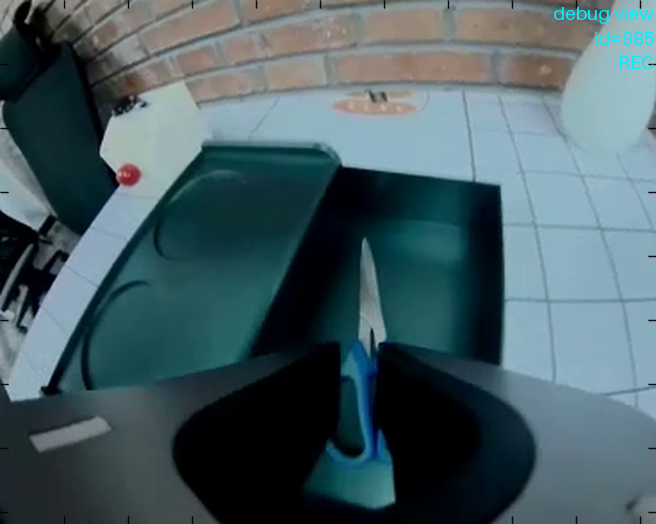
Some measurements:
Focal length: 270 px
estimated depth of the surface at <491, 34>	22.0 cm
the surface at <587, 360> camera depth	14.0 cm
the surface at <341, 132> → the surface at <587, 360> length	34.3 cm
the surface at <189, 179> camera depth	22.3 cm
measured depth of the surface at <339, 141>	30.9 cm
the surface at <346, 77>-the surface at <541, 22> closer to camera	the surface at <541, 22>
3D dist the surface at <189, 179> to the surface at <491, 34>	38.5 cm
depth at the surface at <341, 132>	31.6 cm
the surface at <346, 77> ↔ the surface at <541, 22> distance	27.9 cm
